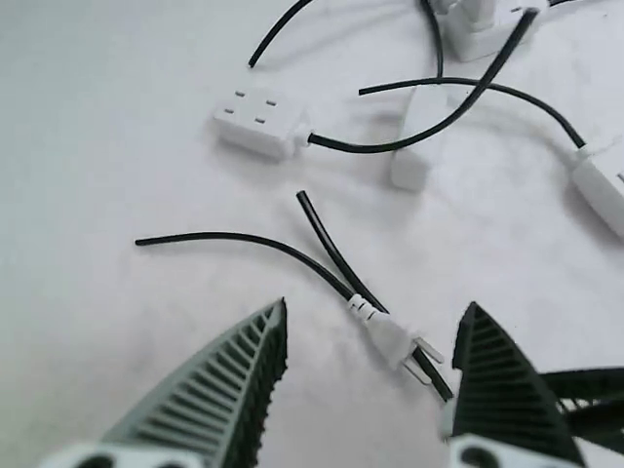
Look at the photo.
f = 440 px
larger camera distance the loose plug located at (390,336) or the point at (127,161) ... point at (127,161)
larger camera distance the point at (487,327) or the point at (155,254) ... point at (155,254)
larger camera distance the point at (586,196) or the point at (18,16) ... point at (18,16)
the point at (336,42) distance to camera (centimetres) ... 28.3
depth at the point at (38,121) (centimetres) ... 29.0
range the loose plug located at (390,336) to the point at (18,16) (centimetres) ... 35.4
